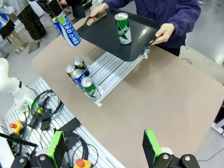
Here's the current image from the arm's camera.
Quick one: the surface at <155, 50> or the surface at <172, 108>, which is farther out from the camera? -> surface at <155, 50>
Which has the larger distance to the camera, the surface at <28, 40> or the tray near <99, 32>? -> surface at <28, 40>
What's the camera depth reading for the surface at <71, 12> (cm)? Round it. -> 316
